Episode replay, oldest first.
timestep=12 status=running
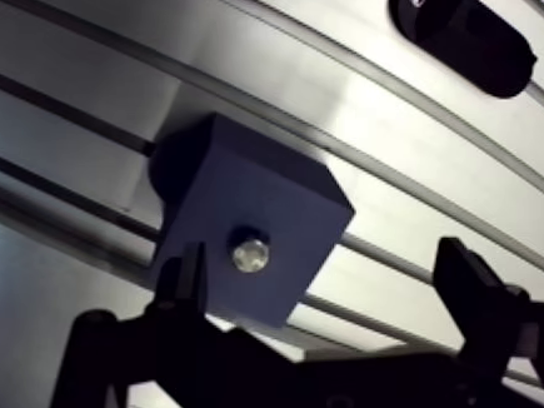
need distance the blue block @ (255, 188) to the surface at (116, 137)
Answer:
4.2in
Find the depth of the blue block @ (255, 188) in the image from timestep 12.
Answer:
8.4in
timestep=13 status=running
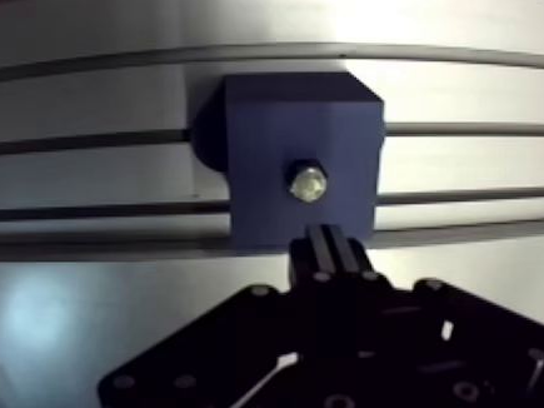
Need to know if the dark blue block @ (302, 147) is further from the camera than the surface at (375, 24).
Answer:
No
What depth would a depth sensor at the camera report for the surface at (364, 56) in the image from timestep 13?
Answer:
11.0in
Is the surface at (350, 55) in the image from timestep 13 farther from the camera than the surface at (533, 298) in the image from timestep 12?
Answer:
No
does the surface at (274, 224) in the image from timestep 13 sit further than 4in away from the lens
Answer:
Yes
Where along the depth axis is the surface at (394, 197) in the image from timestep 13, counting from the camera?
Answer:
12.7in
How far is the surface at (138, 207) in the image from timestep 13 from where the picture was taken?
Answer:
12.4in
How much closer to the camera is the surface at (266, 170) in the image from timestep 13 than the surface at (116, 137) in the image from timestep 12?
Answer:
1.7in
